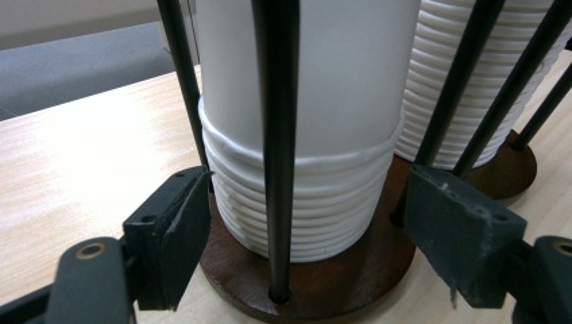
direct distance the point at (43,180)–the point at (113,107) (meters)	0.078
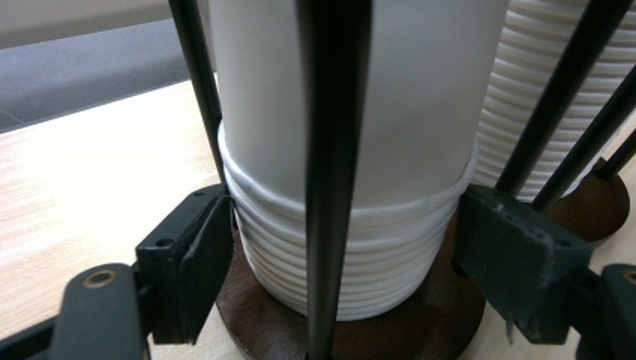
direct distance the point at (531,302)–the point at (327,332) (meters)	0.041
